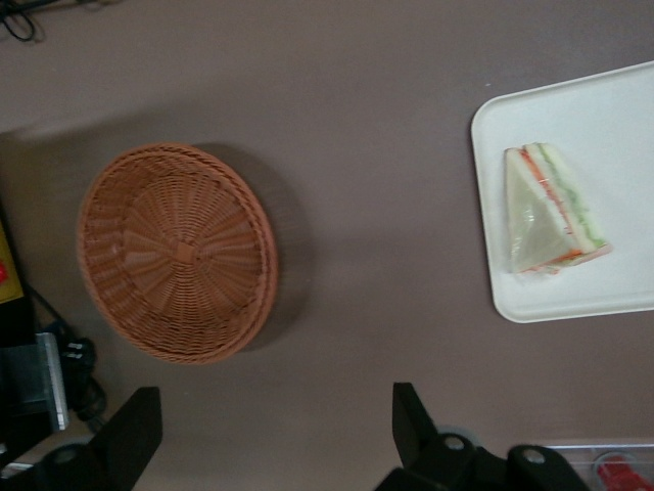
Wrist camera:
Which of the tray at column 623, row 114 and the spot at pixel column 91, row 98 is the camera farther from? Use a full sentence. For the tray at column 623, row 114 versus the spot at pixel column 91, row 98, the deeper object is the spot at pixel column 91, row 98.
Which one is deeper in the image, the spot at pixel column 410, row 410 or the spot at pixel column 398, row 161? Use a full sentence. Comparing the spot at pixel column 398, row 161 with the spot at pixel column 410, row 410, the object at greater depth is the spot at pixel column 398, row 161.
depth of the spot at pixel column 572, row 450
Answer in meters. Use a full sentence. The range from the camera to the spot at pixel column 572, row 450 is 0.505 m.
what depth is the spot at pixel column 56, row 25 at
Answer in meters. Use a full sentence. The distance between the lens and the spot at pixel column 56, row 25 is 0.547 m.
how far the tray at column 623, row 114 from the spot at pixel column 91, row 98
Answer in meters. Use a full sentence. distance from the tray at column 623, row 114 to the spot at pixel column 91, row 98 is roughly 0.670 m
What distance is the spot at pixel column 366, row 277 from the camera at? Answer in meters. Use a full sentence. Relative to the camera, the spot at pixel column 366, row 277 sits at a depth of 0.521 m.
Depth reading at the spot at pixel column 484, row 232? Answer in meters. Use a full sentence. Seen from the camera, the spot at pixel column 484, row 232 lies at a depth of 0.476 m.
